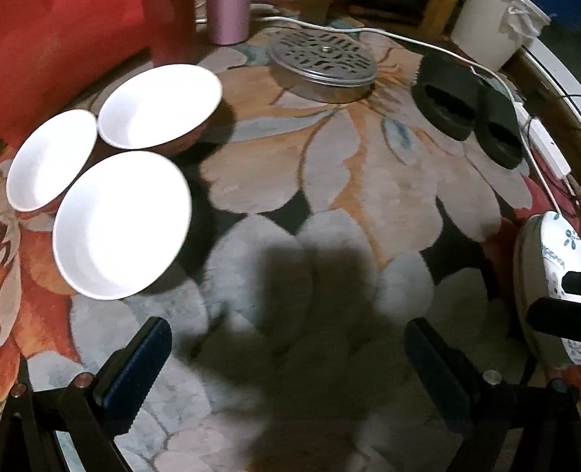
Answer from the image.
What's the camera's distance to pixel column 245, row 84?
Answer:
29.2 cm.
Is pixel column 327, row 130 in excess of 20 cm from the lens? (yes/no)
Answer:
Yes.
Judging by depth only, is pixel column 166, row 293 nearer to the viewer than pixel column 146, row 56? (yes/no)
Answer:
Yes.
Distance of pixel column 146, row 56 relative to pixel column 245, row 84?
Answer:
17.5 cm.
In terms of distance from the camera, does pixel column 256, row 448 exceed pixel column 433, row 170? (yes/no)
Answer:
No.
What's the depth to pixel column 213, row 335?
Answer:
18.6 cm.
